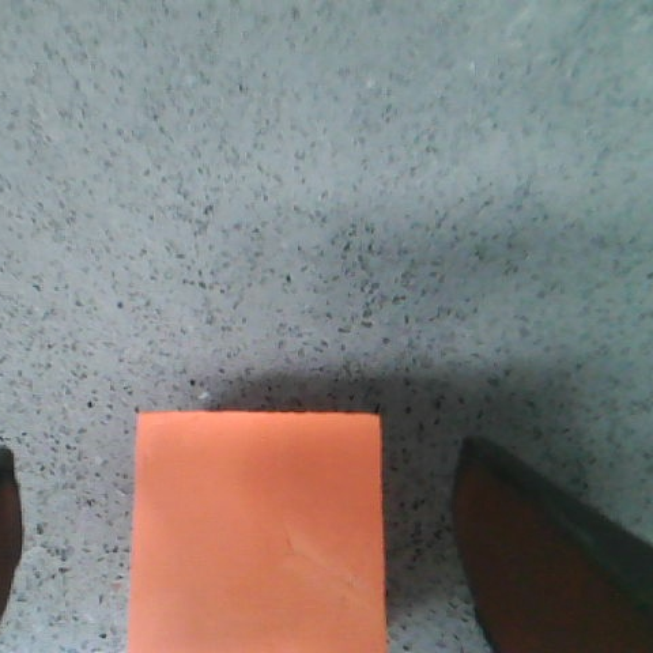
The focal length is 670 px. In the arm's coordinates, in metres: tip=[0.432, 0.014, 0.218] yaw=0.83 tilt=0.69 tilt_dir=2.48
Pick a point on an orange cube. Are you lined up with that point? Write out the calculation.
Orange cube: at (259, 532)
Going straight down, the gripper lands at: (263, 506)
Error right in the picture ≈ -0.002 m
Error up in the picture ≈ -0.006 m
Picture right, in the arm's axes = (cos(yaw), sin(yaw)) = (cos(0.83), sin(0.83)) = (0.675, 0.738)
Picture up, in the arm's axes = (-sin(yaw), cos(yaw)) = (-0.738, 0.675)
Move = error right × picture right + error up × picture up = -0.002 × (0.675, 0.738) + (-0.006) × (-0.738, 0.675) = (0.003, -0.006) m
Target = tip + move = (0.432, 0.014) + (0.003, -0.006) = (0.435, 0.008) m
Length of the move = √(0.003² + (-0.006)²) = 0.007 m
Lined up (within 0.02 m)? 0.007 < 0.02, so yes
